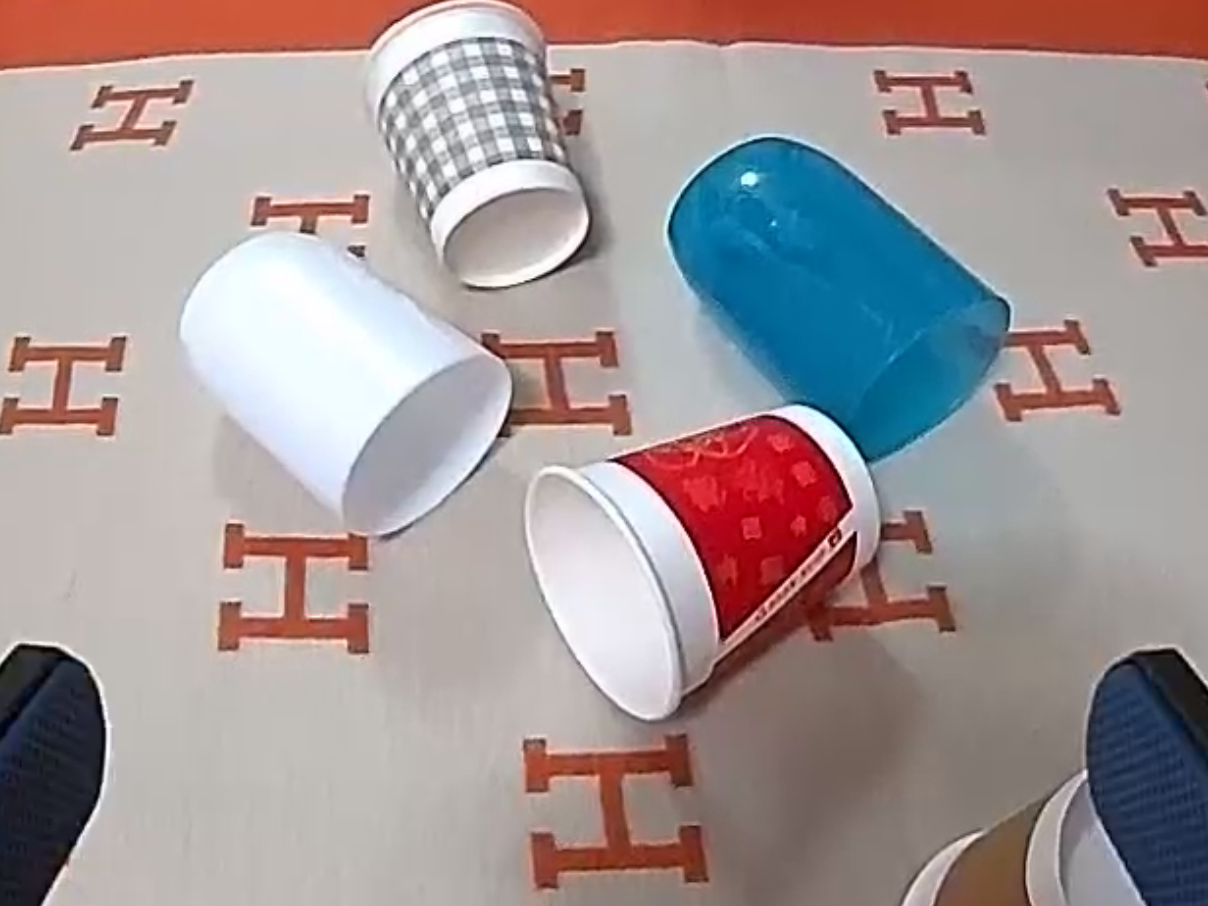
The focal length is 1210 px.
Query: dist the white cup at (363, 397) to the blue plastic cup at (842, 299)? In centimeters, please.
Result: approx. 14.2 cm
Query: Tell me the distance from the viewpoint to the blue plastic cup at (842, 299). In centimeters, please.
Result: approx. 35.4 cm
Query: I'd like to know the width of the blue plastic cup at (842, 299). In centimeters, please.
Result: approx. 6.5 cm
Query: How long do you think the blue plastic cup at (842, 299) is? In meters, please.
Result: approx. 0.113 m
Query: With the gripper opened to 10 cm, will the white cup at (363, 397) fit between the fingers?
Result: yes
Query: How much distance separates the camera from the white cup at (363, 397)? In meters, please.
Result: approx. 0.327 m
